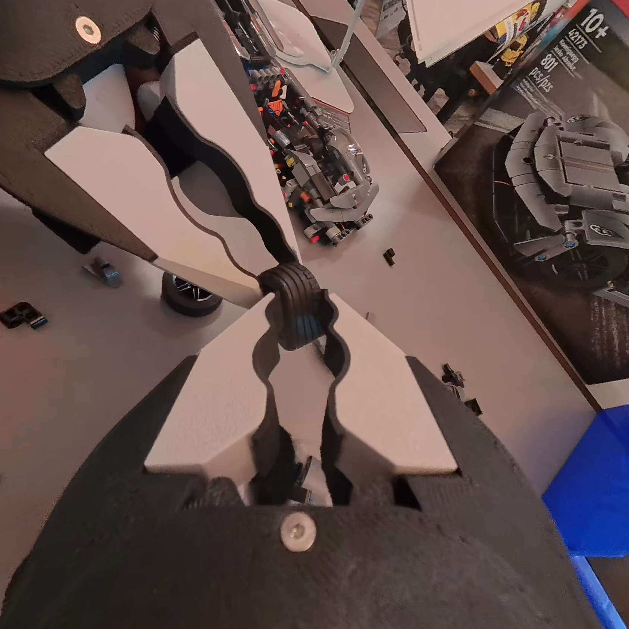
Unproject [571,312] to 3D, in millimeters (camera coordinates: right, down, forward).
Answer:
(335, -1, 410)

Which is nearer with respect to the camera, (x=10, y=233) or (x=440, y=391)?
(x=440, y=391)

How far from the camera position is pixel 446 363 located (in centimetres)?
30.5

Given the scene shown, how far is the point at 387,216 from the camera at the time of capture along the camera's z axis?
0.376 m

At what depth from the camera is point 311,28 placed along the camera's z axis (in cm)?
48.5

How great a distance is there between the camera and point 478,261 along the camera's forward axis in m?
0.430

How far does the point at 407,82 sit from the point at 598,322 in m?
0.518

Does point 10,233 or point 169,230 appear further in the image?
point 10,233

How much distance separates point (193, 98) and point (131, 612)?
0.456 ft

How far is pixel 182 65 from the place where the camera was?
105mm

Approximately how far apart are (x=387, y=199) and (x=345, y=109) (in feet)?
0.499

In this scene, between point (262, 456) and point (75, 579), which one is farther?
point (262, 456)

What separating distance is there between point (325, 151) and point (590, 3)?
30.0 cm

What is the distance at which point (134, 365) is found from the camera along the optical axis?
0.600 feet

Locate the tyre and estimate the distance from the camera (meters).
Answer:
(302, 326), 0.139 meters

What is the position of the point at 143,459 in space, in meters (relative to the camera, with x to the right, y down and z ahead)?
(-0.036, 0.031, 0.061)

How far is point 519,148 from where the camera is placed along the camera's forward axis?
39.9 cm

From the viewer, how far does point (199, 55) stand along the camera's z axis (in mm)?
109
